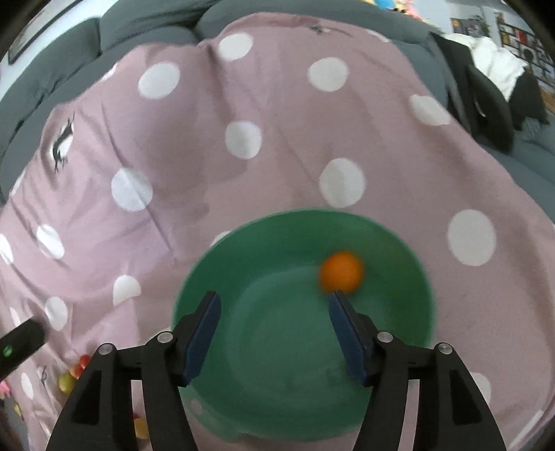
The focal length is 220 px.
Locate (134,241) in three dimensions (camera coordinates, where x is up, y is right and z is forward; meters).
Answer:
(-0.024, -0.233, 0.301)

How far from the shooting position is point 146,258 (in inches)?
12.50

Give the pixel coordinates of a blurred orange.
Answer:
(343, 270)

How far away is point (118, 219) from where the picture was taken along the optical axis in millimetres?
278

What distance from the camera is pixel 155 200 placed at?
299mm

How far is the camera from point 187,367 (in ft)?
0.202

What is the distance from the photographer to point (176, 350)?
6.8cm

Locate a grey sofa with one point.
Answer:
[142, 26]

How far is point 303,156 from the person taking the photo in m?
0.320

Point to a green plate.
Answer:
(402, 250)

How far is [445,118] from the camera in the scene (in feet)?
0.715

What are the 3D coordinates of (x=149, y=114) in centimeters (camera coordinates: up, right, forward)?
(16.7, -18.8, 25.4)

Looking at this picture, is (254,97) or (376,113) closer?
(376,113)

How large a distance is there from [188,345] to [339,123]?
12.63 inches

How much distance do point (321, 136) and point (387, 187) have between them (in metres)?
0.122

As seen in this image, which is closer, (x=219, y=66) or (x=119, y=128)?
(x=119, y=128)

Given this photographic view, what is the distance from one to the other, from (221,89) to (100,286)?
413mm

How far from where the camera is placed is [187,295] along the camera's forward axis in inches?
6.47

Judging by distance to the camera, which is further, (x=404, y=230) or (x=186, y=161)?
(x=186, y=161)

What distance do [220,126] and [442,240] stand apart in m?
0.356
